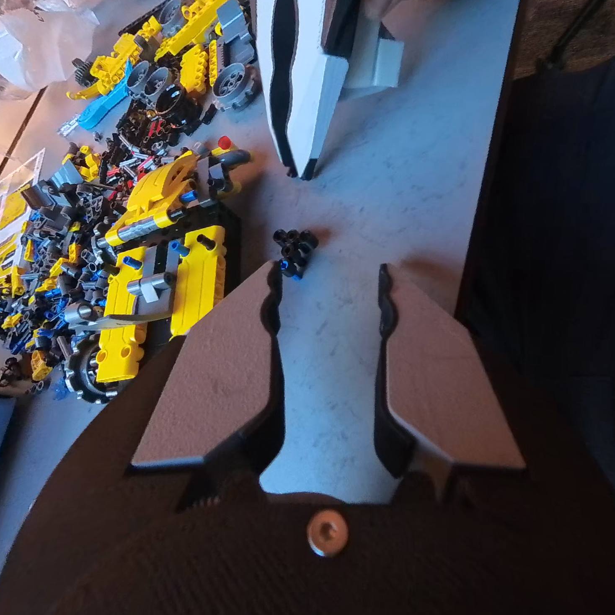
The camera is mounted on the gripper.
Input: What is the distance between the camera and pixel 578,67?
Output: 75.4 centimeters
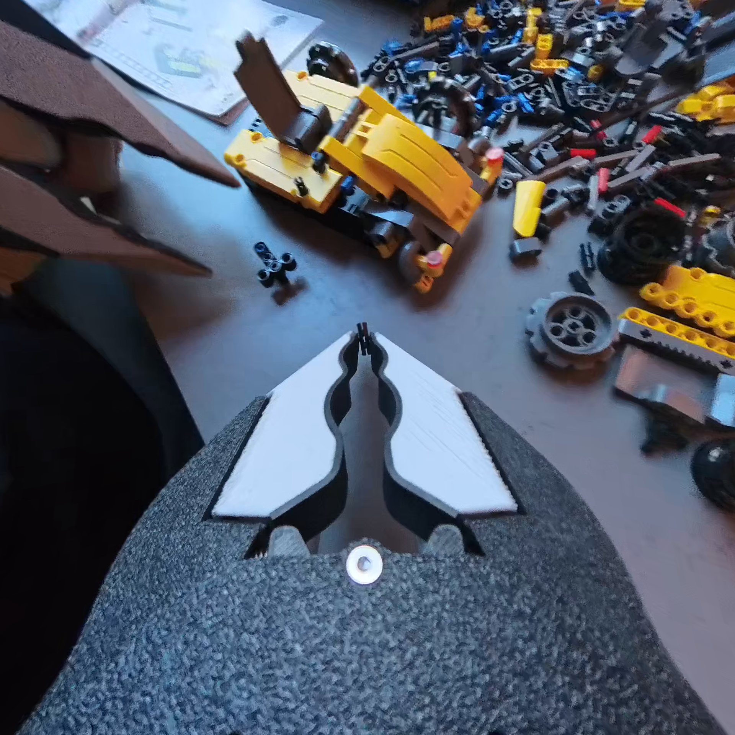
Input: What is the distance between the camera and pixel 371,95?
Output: 14.6 centimeters
